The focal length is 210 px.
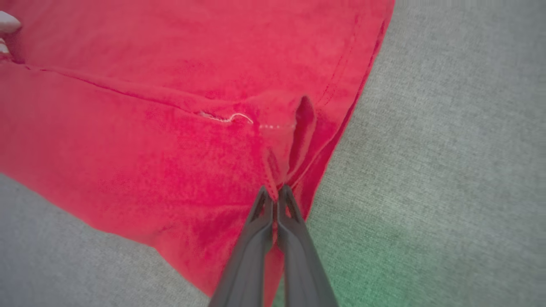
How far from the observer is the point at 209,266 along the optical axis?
0.105m

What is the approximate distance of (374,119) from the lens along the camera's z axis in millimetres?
120

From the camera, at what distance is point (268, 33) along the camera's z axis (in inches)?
5.64

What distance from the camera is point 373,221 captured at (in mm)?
106

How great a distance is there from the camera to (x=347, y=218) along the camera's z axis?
10.8 centimetres

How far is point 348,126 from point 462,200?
68 mm

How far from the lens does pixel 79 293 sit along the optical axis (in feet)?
0.399

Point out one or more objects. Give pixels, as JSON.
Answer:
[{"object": "red hem", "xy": [279, 171]}]

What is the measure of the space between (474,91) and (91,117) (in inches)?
9.49

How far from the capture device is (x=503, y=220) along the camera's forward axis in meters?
0.100

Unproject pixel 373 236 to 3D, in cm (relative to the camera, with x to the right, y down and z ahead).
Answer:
(5.0, 4.2, 10.5)

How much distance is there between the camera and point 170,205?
11.7 cm

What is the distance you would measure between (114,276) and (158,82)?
0.122 meters

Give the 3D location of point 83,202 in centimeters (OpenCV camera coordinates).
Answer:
(-11.6, 3.1, 12.6)

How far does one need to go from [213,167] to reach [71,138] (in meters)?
0.106

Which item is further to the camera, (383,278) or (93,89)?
(93,89)

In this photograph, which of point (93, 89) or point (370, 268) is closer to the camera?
point (370, 268)

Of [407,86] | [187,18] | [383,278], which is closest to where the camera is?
[383,278]
